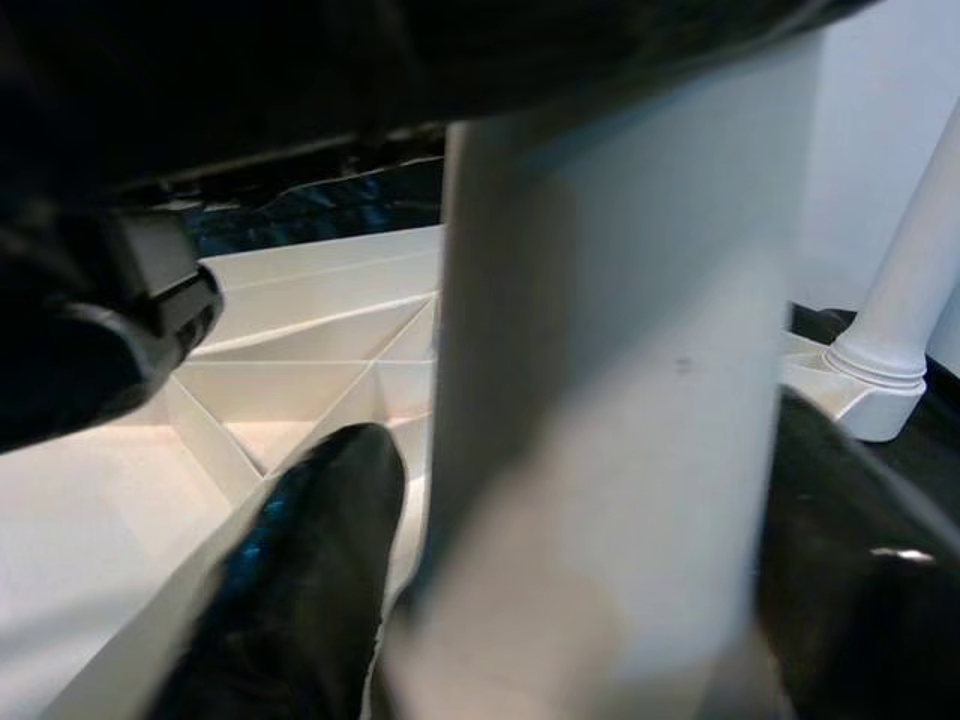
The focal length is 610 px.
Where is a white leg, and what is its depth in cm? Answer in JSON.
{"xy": [621, 236], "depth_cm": 6.0}
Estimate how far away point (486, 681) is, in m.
0.070
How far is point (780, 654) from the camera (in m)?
0.066
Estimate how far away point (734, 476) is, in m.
0.066
